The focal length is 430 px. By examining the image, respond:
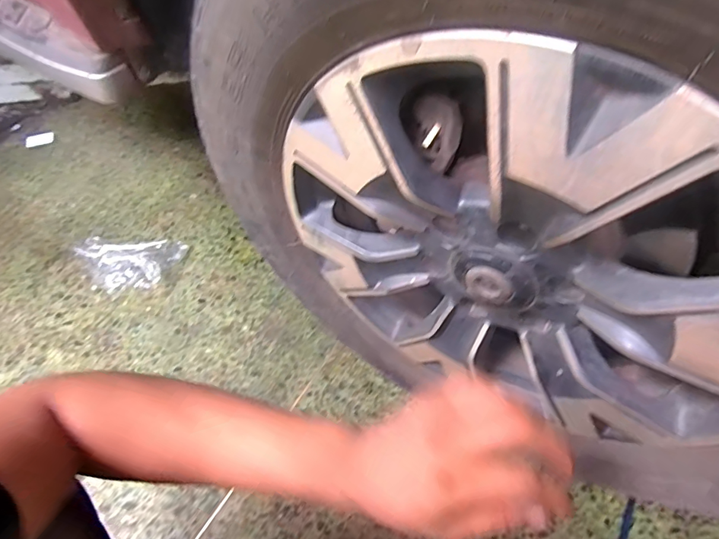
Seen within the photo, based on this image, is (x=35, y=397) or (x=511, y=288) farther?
(x=511, y=288)

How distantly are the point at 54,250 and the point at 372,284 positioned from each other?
846 mm

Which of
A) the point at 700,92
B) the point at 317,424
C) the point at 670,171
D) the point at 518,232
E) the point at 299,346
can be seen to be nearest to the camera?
the point at 700,92

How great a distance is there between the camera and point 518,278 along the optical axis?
0.405 metres

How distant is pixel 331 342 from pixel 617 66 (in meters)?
0.750

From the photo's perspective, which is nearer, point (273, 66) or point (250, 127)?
point (273, 66)

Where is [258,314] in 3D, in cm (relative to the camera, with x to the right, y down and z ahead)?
(-21.4, 9.5, 92.6)

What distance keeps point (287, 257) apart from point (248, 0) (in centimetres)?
33.0

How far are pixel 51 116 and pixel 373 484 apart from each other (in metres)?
1.382

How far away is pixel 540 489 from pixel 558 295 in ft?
0.648

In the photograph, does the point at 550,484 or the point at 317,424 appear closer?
the point at 550,484

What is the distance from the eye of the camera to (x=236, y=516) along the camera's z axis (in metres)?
0.719

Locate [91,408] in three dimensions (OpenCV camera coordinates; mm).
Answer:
(-194, 101, 315)

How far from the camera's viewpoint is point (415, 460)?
29.3cm

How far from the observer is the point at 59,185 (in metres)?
1.087

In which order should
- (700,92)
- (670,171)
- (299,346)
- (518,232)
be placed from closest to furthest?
1. (700,92)
2. (670,171)
3. (518,232)
4. (299,346)

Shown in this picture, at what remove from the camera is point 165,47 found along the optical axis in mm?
553

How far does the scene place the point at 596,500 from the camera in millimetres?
753

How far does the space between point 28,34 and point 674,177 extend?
0.695m

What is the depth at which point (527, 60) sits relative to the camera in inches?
9.65

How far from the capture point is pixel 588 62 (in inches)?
9.07

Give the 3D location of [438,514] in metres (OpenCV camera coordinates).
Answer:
(0.050, 0.155, 0.274)

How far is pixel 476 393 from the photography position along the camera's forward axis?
0.974 ft
